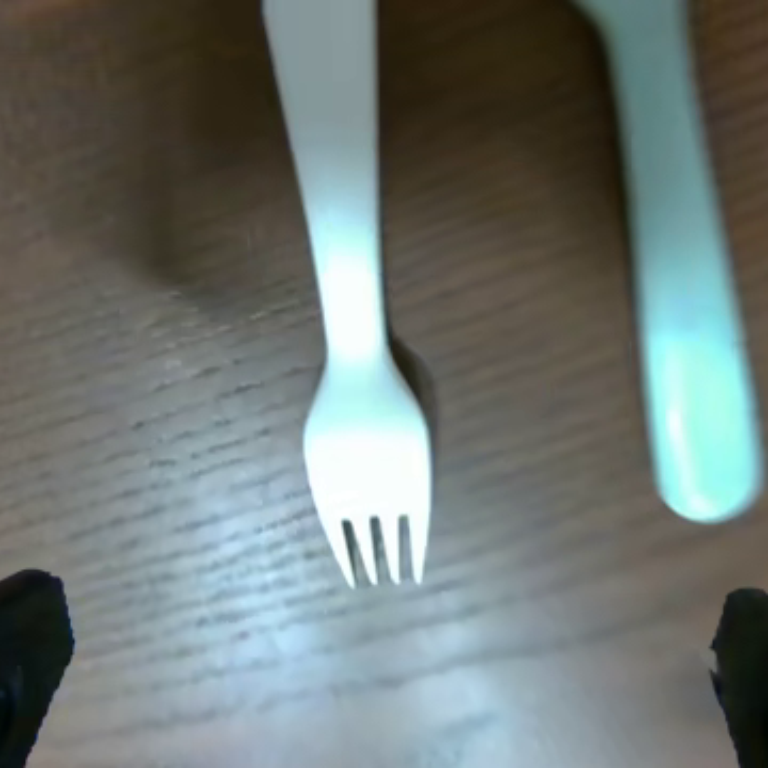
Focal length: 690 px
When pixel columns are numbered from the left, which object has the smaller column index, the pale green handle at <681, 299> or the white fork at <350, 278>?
The white fork
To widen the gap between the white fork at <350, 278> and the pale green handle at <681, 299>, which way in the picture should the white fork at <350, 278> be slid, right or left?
Left
